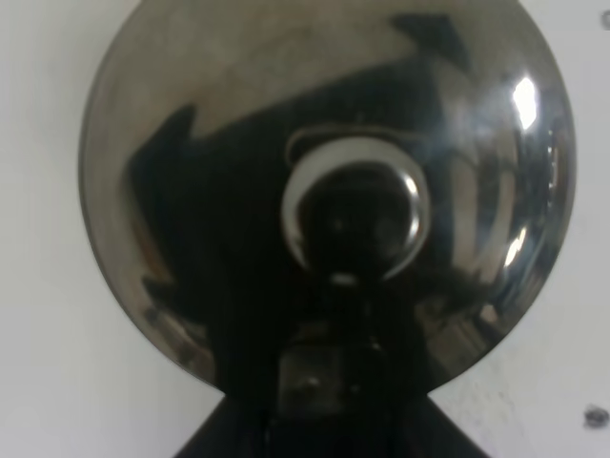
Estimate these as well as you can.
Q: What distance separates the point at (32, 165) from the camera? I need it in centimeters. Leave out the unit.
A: 25.7
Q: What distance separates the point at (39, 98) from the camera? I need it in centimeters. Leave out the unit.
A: 25.7
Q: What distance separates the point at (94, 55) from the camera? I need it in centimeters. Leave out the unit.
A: 25.4
